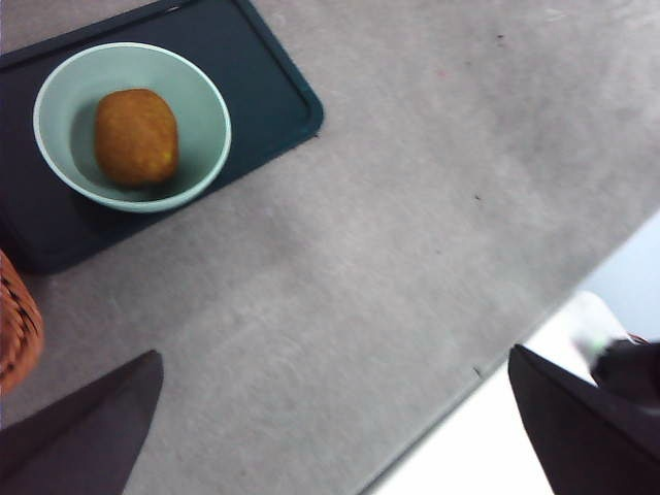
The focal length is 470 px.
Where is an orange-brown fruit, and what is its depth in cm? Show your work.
Pixel: (135, 135)
Edge pixels: (136, 89), (136, 186)
Size in pixels = 186 - 89 = 97 px
Real size ~ 7.1 cm
Distance = focal length * real size / size in pixels = 470 * 7.1 / 97 = 34.4 cm
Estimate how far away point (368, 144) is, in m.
0.437
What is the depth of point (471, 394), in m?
0.405
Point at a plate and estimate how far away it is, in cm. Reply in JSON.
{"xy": [262, 72], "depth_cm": 42.1}
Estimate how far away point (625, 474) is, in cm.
8.0
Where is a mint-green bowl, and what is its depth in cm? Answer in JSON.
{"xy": [207, 114], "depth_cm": 35.3}
